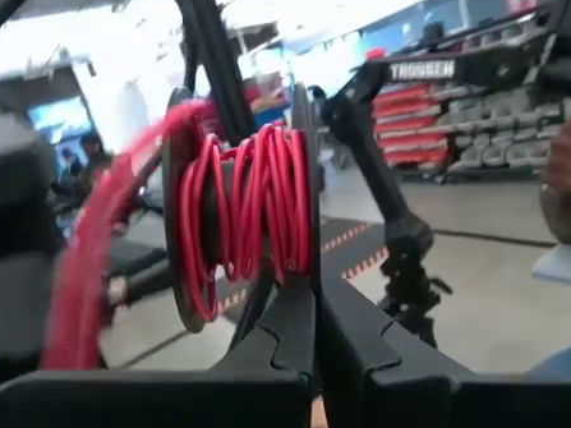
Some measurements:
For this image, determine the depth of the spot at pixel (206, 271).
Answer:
Maybe 114 mm.
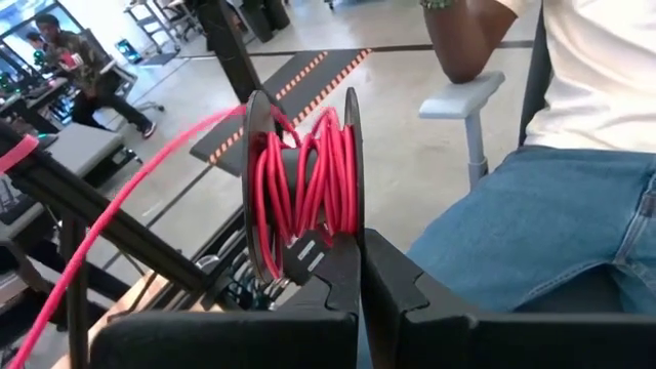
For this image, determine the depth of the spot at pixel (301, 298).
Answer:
Maybe 61 mm.
